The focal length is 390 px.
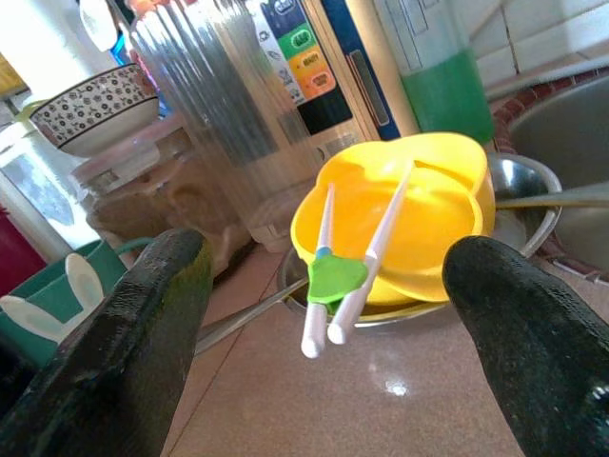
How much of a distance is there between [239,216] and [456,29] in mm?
236

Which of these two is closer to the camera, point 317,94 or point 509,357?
point 509,357

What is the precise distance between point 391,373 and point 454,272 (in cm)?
9.9

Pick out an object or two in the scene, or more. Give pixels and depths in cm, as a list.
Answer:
- green joint (338, 276): 14.9 cm

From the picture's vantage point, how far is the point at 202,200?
32.7 centimetres

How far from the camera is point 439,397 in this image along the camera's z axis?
0.15 m

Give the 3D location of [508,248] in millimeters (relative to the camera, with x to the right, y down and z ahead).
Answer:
(46, 4, 87)

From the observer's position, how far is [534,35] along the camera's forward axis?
16.92 inches

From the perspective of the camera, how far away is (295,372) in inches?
8.18

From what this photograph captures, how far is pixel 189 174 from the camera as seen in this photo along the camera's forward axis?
318 mm

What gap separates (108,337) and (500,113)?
418 millimetres

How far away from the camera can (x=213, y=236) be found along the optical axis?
334 mm

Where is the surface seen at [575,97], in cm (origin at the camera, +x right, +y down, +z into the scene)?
(26.5, -13.0, 37.4)

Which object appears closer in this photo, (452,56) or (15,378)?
(15,378)

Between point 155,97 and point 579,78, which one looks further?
point 579,78

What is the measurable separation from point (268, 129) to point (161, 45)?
3.87 inches

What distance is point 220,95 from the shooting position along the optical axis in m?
0.29

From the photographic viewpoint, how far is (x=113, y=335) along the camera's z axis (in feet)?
0.20
